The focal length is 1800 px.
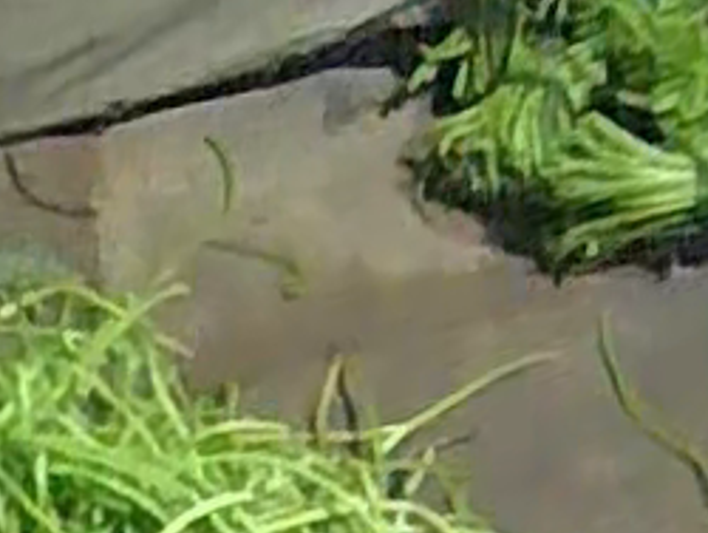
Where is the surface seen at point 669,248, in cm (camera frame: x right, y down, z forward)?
(17.6, -1.0, 100.3)

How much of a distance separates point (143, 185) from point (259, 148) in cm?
11.2

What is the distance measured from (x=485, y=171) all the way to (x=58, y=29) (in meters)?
0.262

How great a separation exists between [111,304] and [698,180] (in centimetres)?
33.2

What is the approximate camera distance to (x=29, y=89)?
3.548 feet

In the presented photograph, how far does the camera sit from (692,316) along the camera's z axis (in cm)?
99.7

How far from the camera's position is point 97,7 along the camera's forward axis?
102.8cm

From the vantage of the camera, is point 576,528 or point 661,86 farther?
point 661,86

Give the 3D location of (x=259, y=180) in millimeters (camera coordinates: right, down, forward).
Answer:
(-58, -52, 1089)

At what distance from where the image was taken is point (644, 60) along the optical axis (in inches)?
40.39

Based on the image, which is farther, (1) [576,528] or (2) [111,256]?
(2) [111,256]

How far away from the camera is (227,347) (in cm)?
99.1

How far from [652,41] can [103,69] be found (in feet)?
1.067

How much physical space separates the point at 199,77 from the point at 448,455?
1.043ft

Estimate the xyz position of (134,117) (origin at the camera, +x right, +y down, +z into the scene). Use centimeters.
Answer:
(-13.7, -9.3, 112.1)

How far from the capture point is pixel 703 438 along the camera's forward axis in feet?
3.010

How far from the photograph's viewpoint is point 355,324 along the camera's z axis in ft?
3.247

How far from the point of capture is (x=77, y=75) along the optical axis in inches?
42.55

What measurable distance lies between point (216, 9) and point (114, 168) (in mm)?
111

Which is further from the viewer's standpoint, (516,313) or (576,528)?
(516,313)

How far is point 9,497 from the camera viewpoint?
78.5cm
